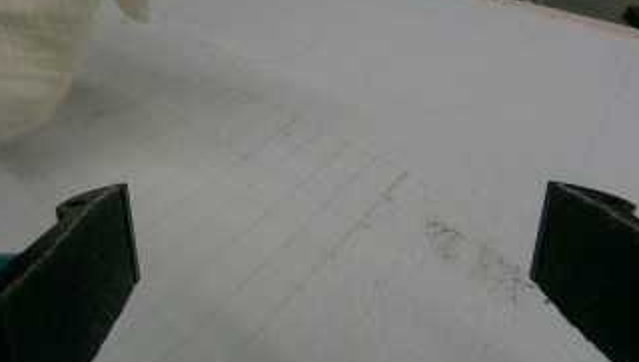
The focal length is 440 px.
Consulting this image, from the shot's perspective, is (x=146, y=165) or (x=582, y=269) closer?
(x=582, y=269)

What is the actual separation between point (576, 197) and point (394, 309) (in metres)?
0.113

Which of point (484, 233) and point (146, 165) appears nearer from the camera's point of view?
point (484, 233)

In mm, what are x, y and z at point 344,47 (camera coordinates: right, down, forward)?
(19, -106, 348)

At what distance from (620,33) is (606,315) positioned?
394 millimetres

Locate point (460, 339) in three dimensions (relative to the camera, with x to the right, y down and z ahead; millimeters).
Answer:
(56, 63, 176)

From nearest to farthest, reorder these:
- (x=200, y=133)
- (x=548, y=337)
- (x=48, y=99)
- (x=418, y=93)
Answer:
(x=548, y=337) < (x=48, y=99) < (x=200, y=133) < (x=418, y=93)

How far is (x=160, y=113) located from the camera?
0.911ft

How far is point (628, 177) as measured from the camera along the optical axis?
250mm

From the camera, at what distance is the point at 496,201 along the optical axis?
0.762 feet

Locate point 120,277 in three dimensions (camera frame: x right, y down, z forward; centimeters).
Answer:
(-4.0, 1.9, 8.3)

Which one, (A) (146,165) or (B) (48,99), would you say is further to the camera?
(A) (146,165)

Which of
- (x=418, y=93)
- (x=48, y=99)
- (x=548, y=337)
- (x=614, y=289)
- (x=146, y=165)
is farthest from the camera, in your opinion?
(x=418, y=93)

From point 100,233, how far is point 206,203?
14.7cm

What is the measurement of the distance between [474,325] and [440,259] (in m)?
0.033

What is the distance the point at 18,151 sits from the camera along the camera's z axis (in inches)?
9.69

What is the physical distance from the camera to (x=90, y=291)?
0.072 meters

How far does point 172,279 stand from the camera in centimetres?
18.9

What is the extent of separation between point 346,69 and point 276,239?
16.6cm

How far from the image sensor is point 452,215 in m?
0.224

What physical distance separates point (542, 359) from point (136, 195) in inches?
7.85

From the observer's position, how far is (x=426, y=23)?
383 millimetres

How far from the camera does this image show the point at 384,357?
0.555 ft
